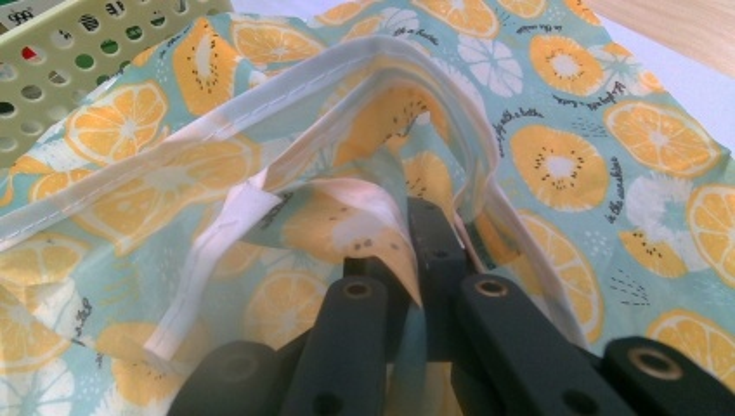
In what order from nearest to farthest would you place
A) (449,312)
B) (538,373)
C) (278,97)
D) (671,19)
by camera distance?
(538,373), (449,312), (278,97), (671,19)

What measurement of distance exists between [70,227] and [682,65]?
1.035 feet

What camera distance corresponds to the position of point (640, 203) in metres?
0.177

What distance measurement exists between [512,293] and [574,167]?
13.8 cm

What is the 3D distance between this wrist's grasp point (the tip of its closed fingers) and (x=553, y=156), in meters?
0.115

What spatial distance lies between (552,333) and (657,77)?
0.230 meters

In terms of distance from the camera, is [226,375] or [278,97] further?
[278,97]

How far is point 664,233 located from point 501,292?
149 mm

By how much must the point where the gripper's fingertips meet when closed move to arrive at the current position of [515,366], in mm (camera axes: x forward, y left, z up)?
(-58, -13, -17)

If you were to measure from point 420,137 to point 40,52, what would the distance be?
190 millimetres

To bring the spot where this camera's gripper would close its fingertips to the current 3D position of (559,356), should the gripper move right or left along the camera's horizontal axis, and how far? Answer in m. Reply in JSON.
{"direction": "right", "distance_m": 0.020}

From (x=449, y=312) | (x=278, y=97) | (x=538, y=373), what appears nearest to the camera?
(x=538, y=373)

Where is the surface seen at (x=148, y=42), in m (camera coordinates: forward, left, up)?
(0.213, 0.124, 0.094)

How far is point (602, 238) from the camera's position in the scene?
0.557 feet

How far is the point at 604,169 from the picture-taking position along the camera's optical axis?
18.4cm

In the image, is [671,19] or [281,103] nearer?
[281,103]

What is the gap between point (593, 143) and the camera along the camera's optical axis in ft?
0.624

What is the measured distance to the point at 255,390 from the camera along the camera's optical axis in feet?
0.182

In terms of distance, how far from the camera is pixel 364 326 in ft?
0.207

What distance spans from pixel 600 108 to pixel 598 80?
0.062ft

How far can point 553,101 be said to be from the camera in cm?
19.9

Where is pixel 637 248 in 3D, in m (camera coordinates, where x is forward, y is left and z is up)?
(0.169, -0.122, -0.019)

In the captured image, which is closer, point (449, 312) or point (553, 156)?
point (449, 312)

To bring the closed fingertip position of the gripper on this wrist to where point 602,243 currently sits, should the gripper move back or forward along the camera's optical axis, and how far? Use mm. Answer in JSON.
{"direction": "forward", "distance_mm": 56}

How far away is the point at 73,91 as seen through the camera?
0.665 feet

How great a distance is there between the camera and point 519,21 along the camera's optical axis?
8.62 inches

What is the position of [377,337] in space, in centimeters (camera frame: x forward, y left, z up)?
(6.1, -0.2, -2.1)
